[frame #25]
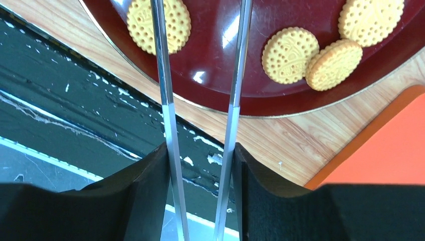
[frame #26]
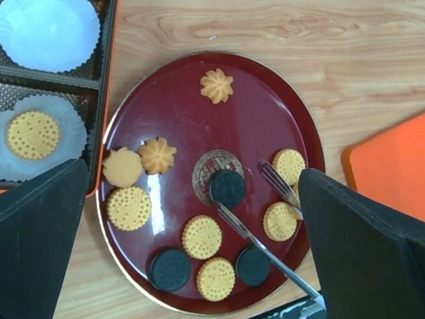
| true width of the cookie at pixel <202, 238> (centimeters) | 4.8 |
